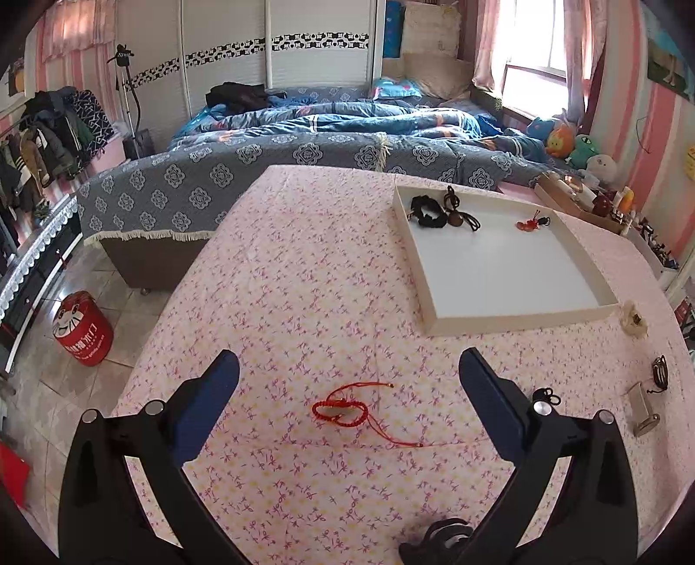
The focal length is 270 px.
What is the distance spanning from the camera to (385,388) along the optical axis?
21.3 cm

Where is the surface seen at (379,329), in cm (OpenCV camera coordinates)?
(3.0, 5.0, 25.3)

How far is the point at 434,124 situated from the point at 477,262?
122.4cm

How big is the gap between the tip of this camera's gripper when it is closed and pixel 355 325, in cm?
12.6

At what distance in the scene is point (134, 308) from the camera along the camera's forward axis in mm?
1072

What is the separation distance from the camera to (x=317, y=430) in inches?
7.27

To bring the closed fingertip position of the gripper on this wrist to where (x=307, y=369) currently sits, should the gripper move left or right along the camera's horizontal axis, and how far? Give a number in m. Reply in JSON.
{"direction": "left", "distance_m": 0.034}

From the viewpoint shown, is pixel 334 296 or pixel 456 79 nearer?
pixel 334 296

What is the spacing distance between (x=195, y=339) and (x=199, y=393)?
0.19 m

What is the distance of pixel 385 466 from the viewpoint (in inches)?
6.54

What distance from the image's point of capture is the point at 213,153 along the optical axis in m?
0.69

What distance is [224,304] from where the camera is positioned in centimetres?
26.4

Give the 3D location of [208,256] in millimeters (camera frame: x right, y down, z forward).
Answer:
(-181, -27, 315)

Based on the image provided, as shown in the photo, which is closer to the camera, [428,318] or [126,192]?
[428,318]

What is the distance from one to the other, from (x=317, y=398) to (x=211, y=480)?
117 millimetres

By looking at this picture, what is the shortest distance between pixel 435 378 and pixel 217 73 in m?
3.05

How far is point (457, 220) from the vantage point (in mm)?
376

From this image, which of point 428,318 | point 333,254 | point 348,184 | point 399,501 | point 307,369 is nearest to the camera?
point 399,501

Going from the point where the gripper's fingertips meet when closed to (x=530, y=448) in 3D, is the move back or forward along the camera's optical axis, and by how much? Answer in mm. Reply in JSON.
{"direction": "back", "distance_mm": 82}

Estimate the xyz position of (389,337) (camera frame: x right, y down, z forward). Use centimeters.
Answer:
(3.9, 5.6, 24.8)

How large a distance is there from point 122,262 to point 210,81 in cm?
218.4

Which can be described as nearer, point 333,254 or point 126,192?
point 333,254

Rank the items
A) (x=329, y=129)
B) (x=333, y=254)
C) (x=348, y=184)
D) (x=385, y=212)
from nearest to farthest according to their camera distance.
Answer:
(x=333, y=254), (x=385, y=212), (x=348, y=184), (x=329, y=129)

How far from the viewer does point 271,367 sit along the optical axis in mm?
221

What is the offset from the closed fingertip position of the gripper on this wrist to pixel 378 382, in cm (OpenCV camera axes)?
(2.7, 5.5, 8.7)

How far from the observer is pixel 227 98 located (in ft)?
5.42

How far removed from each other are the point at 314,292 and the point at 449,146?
76.9cm
